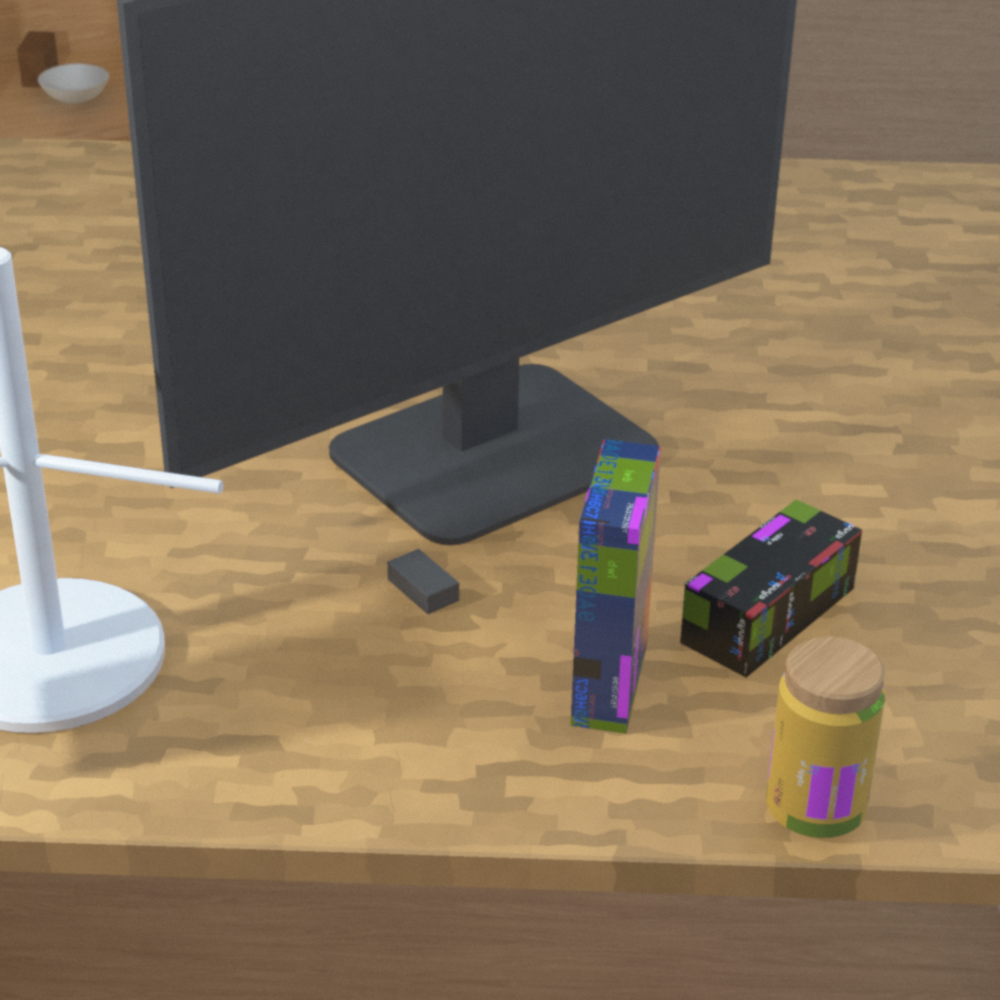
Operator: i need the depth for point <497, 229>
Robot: 4.7 ft.
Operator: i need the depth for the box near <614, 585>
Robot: 4.0 ft.
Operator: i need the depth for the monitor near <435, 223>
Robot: 4.6 ft.
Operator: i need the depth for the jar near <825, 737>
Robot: 3.8 ft.
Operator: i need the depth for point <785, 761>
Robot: 3.9 ft.
